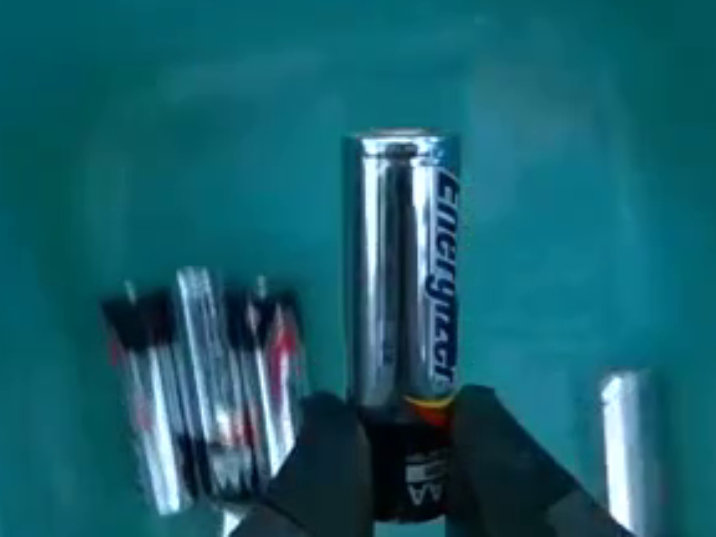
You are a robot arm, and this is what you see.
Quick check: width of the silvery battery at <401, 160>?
about 1.2cm
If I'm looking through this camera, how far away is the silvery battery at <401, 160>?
about 8.9cm
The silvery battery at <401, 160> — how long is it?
about 4.2cm
